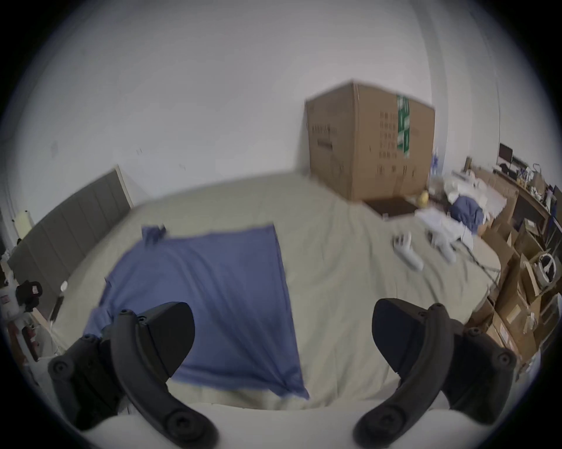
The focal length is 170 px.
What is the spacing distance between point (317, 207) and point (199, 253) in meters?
0.477

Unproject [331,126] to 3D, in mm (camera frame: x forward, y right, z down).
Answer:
(684, 244, -473)

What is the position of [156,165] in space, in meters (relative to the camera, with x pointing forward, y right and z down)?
(0.962, -0.925, -0.446)

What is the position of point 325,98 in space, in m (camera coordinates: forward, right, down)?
(0.650, 0.221, -0.624)

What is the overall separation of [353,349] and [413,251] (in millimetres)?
318

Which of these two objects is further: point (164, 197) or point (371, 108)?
point (164, 197)

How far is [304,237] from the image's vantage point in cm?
50.8

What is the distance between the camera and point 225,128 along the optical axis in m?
0.950

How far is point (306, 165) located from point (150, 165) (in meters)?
1.195

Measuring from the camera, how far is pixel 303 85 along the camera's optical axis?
2.809 ft

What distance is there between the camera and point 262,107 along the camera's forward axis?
3.002 ft

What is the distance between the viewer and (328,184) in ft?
2.898

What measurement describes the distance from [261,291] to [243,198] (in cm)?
56.0

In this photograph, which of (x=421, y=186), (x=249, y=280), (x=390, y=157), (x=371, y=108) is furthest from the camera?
(x=421, y=186)

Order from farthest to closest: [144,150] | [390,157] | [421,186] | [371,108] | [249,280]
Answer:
1. [144,150]
2. [421,186]
3. [390,157]
4. [371,108]
5. [249,280]

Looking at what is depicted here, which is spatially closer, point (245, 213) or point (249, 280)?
point (249, 280)

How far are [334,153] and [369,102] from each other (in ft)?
1.015

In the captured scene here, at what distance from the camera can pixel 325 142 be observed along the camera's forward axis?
802 mm

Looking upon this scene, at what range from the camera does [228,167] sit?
3.575 feet

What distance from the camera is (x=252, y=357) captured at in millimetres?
231

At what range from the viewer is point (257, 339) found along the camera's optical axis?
0.262 m

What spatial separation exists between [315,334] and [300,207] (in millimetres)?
501

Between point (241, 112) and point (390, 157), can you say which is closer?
point (390, 157)
